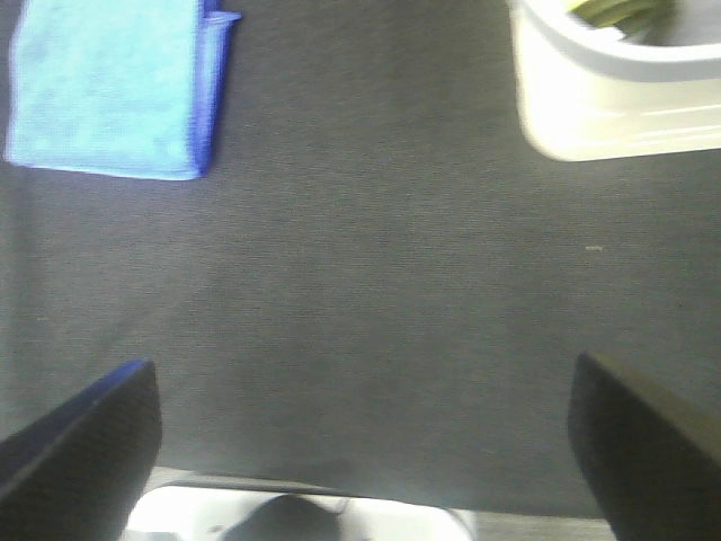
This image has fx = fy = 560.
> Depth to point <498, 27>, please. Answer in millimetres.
408 millimetres
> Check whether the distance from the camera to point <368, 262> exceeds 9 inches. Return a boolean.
True
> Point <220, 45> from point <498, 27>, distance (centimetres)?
21.0 centimetres
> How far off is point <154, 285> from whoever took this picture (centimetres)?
44.4 centimetres
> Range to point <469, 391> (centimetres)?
38.9 centimetres
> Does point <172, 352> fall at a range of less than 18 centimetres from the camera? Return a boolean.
False
